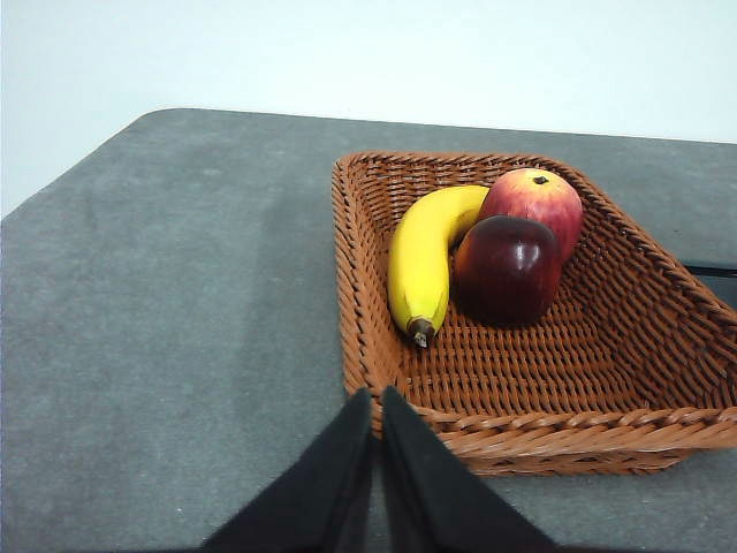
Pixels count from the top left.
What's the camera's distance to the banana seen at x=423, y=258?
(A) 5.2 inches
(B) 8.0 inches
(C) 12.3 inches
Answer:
C
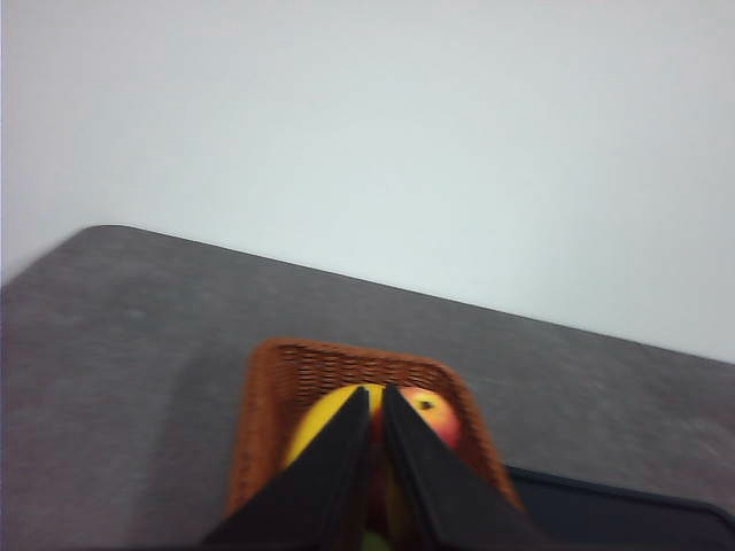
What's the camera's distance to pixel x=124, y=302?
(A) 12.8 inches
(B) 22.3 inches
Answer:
B
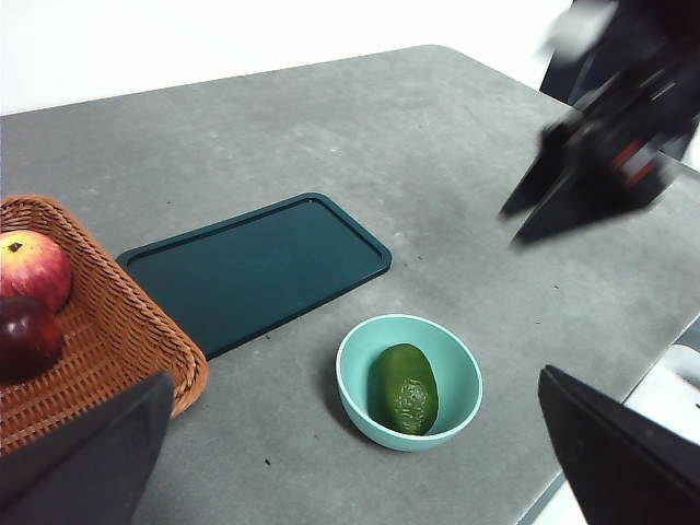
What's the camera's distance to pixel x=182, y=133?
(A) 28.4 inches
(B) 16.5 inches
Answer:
A
